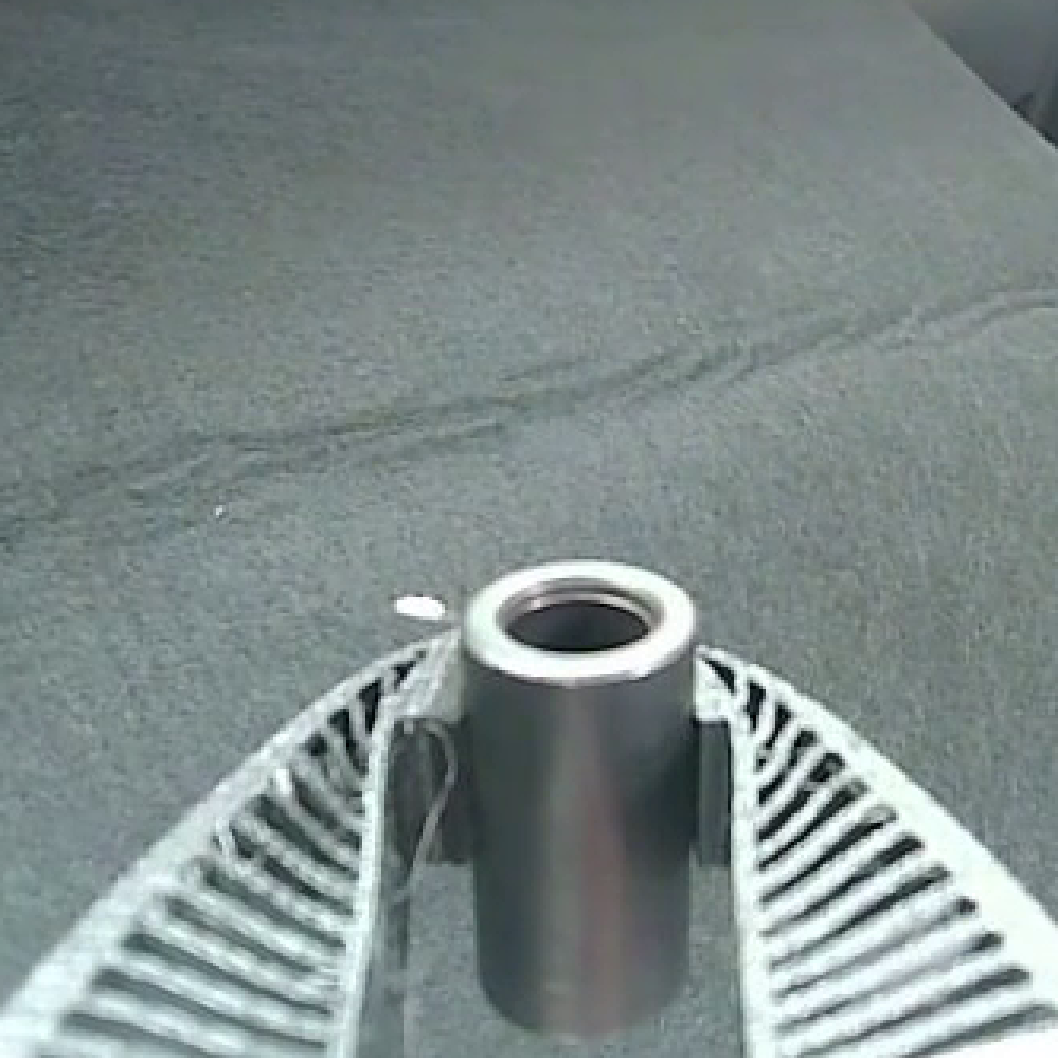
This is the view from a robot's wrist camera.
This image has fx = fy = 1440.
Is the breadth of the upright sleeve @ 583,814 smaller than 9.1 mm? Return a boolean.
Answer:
False
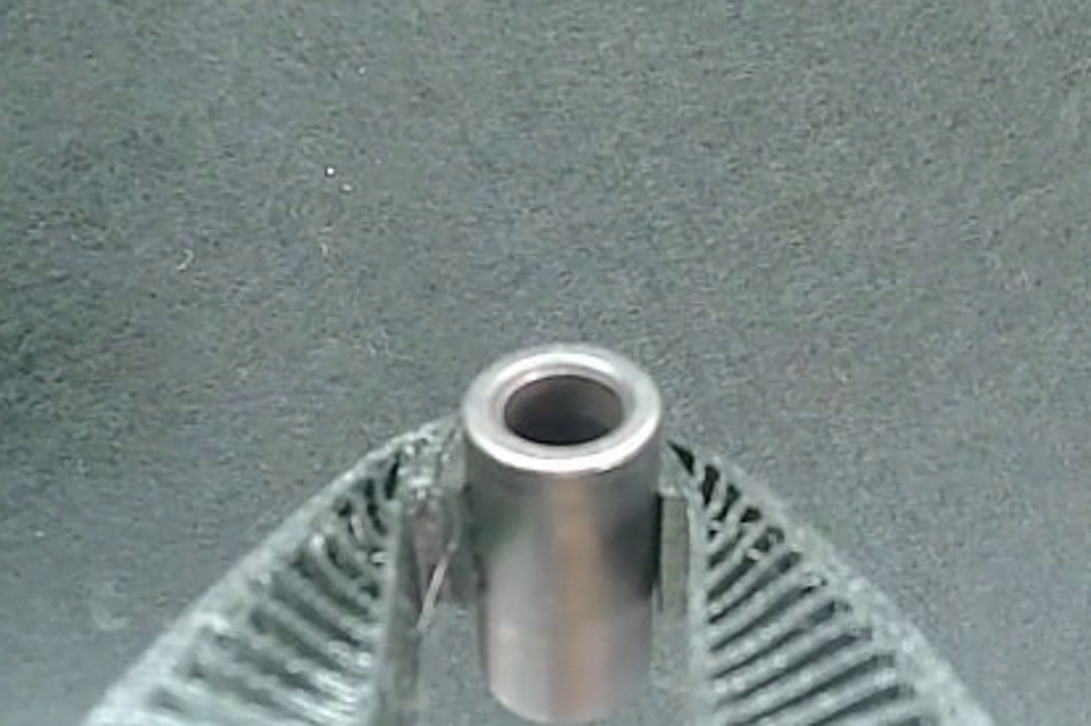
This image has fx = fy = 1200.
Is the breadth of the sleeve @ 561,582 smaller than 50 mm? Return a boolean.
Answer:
True
